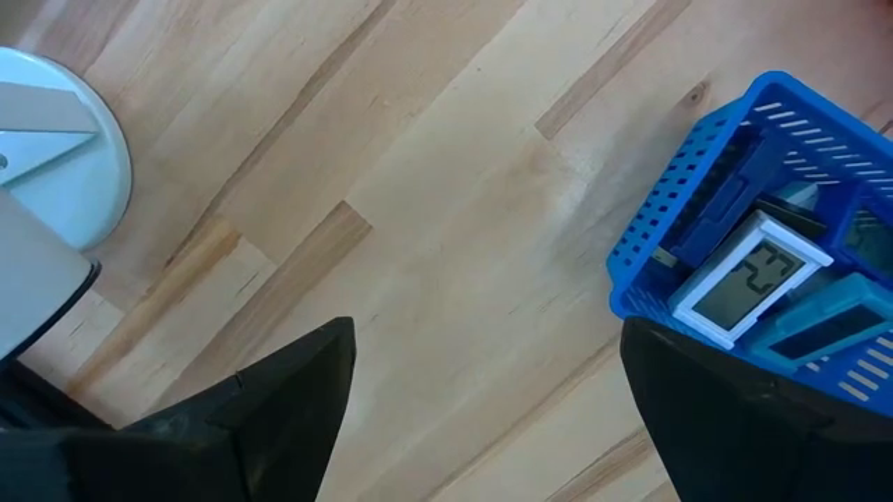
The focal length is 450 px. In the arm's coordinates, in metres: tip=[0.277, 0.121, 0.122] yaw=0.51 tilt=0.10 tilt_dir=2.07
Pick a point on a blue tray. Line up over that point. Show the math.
Blue tray: pixel (698, 181)
Going straight down, the gripper lands at: (470, 228)
Offset right in the picture ≈ 0.090 m
Offset up in the picture ≈ 0.029 m
Picture right, in the arm's axes = (cos(yaw), sin(yaw)) = (cos(0.51), sin(0.51)) = (0.873, 0.488)
Picture up, in the arm's axes = (-sin(yaw), cos(yaw)) = (-0.488, 0.873)
Move = offset right × picture right + offset up × picture up = 0.090 × (0.873, 0.488) + 0.029 × (-0.488, 0.873) = (0.064, 0.069) m
Target = tip + move = (0.277, 0.121) + (0.064, 0.069) = (0.341, 0.190) m
Distance to move = √(0.064² + 0.069²) = 0.094 m
Already lined up (within 0.02 m)? 0.094 ≥ 0.02, so no
